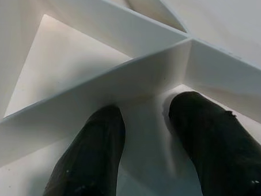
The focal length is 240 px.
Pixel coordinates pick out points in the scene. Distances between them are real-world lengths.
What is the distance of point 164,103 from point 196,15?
0.162 ft

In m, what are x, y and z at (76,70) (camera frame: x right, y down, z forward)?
(-0.026, -0.014, 0.115)

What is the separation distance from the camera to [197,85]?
0.103m

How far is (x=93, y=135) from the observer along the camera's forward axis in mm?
72

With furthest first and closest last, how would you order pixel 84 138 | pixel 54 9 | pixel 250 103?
pixel 54 9 → pixel 250 103 → pixel 84 138

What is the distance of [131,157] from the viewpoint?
0.102 metres

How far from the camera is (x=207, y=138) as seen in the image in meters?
0.070

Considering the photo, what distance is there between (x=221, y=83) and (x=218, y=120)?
0.025m

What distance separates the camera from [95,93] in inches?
3.60

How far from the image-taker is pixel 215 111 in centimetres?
7.7

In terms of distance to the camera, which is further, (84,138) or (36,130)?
(36,130)

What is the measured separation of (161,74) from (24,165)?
71 mm

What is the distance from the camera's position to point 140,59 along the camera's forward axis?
8.5 cm

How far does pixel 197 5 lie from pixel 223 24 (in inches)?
0.68

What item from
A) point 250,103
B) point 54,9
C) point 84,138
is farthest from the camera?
point 54,9

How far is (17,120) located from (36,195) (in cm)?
3.5

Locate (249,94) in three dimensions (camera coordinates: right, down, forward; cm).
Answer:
(4.5, -0.1, 8.8)

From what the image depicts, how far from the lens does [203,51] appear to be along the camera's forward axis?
0.278 ft

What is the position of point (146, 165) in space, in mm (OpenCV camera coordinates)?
(7, 29, 101)

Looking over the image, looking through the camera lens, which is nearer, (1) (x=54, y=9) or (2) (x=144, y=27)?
(2) (x=144, y=27)

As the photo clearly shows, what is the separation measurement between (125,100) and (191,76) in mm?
30

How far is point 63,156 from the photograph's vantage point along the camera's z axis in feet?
0.233
